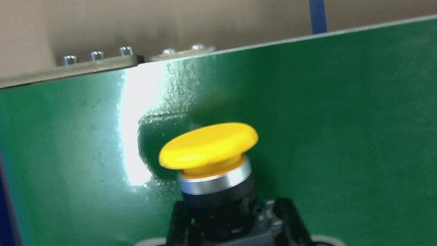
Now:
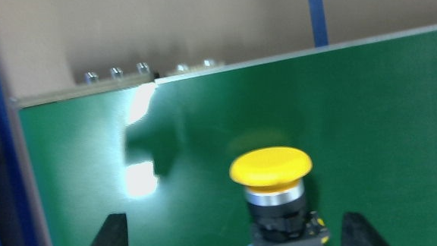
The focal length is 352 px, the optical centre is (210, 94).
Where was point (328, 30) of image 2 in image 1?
[327, 18]
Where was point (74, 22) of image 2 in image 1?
[57, 1]
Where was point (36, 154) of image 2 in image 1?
[7, 140]
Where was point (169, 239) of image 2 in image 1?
[148, 235]
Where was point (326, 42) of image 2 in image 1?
[324, 30]
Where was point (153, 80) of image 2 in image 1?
[136, 64]
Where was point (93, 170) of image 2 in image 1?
[68, 159]
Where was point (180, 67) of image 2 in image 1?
[166, 51]
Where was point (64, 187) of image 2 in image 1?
[36, 176]
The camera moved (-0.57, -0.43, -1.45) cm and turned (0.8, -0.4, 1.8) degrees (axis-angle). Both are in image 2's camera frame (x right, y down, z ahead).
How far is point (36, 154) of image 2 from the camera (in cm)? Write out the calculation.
Same point in image 1: (7, 140)
Lens distortion: small
Corrected for the turn = (7, 140) rotated by (-0.8, 0.4, -1.8) degrees = (11, 151)
Shift in x = 11 - 36 = -25 px
Pixels from centre = 11 - 210 = -199 px
Depth = (focal length * move right - pixels from centre * move ahead) / shift = (352 * (-0.57) - (-199) * (-1.45)) / (-25) = (-200.64 - 288.55) / (-25) = -489.19 / (-25) = 19.6 cm
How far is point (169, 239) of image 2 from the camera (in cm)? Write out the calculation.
Same point in image 1: (148, 235)
Lens distortion: small
Corrected for the turn = (148, 235) rotated by (-0.8, 0.4, -1.8) degrees = (155, 242)
Shift in x = 155 - 169 = -14 px
Pixels from centre = 155 - 210 = -55 px
Depth = (focal length * move right - pixels from centre * move ahead) / shift = (352 * (-0.57) - (-55) * (-1.45)) / (-14) = (-200.64 - 79.75) / (-14) = -280.39 / (-14) = 20.0 cm
